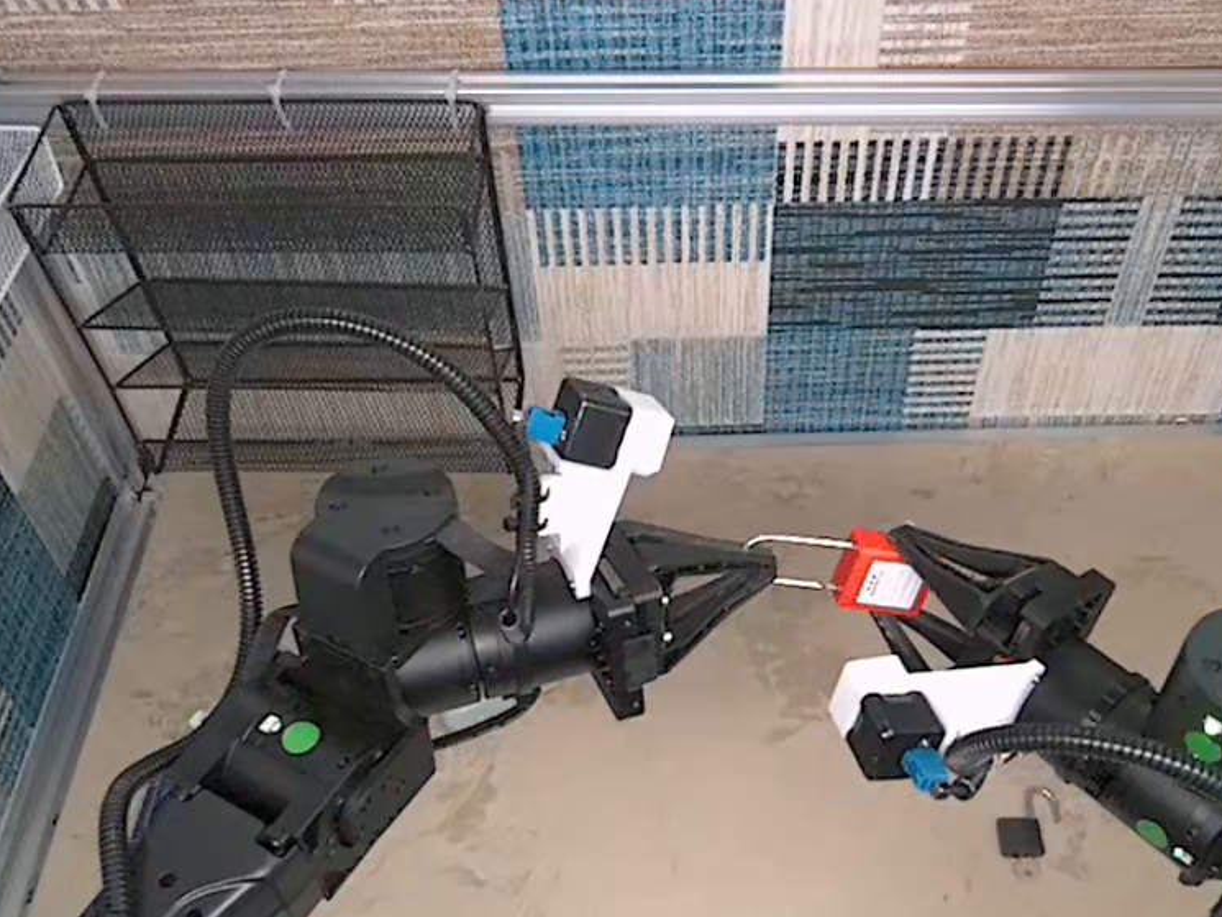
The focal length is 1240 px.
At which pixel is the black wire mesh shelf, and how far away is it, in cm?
(171, 220), 106.2 cm
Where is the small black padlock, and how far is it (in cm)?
(1029, 834), 95.3 cm
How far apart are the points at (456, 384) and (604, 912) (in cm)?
53.0
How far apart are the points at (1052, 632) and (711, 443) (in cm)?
73.7
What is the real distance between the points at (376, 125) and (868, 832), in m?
0.662
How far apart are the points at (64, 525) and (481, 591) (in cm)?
74.5
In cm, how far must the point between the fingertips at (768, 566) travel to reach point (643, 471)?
10.2
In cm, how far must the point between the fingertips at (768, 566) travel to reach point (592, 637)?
10.4
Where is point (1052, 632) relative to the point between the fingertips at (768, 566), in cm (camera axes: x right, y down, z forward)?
12.3, 2.9, -6.7
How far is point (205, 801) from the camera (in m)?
0.491
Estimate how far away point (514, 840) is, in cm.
95.9
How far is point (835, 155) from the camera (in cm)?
105.3
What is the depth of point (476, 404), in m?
0.522
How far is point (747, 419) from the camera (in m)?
1.270
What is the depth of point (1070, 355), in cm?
122.2
